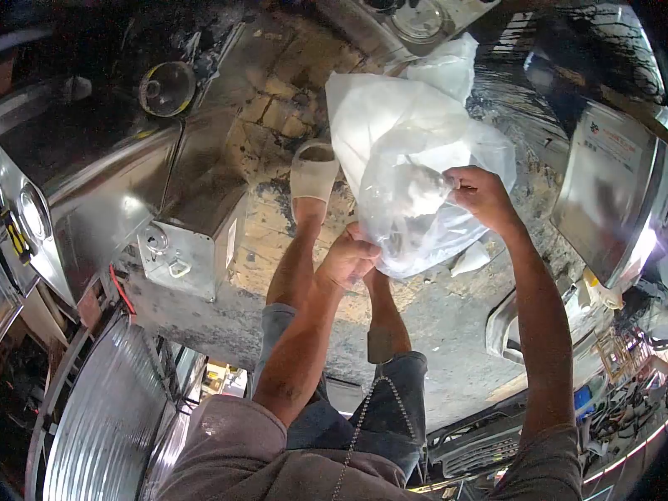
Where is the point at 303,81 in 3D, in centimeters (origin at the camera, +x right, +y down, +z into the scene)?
(-7.2, -42.7, 54.4)

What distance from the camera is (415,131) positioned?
366 millimetres

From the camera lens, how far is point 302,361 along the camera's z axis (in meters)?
0.360

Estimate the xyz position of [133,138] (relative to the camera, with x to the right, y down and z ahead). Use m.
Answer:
(-0.326, -0.184, 0.294)

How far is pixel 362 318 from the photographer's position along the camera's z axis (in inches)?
43.93

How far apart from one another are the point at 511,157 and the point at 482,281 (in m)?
0.735

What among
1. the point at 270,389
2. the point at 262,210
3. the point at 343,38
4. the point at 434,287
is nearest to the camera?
the point at 270,389

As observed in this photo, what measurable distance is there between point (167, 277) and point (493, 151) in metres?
0.847

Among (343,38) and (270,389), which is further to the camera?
(343,38)

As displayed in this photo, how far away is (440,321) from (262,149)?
3.527ft

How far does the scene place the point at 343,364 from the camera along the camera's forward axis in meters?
1.401

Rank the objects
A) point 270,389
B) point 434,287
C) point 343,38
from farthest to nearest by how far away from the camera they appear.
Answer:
point 434,287 > point 343,38 > point 270,389

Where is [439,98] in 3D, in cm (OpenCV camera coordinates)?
(21.6, -30.2, 41.8)

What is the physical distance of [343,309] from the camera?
1092 mm

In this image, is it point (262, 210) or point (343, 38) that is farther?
point (262, 210)

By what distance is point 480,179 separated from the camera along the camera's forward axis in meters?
0.370

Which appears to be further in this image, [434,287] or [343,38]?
[434,287]

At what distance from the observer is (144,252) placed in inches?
21.48

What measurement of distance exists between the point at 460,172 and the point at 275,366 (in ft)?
1.459

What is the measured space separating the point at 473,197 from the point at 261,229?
26.18 inches

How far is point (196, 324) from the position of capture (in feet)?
4.044

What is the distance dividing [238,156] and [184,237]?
1.023ft

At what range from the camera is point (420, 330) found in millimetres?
1195
